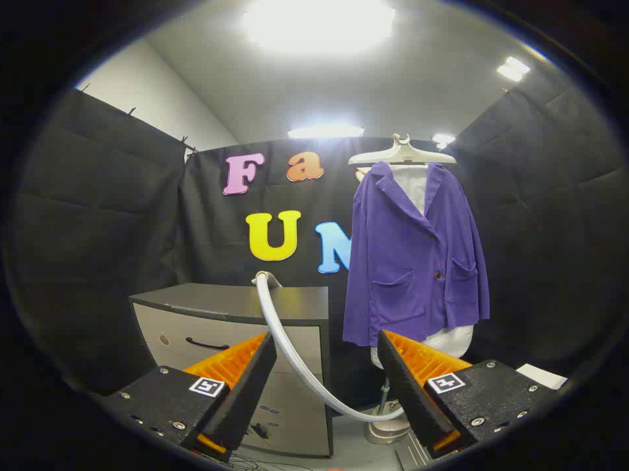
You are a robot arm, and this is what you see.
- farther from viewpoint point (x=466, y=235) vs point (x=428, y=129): Point (x=428, y=129)
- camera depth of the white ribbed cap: Not in this picture
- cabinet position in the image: (x=238, y=328)
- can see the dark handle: True
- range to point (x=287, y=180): 126 centimeters
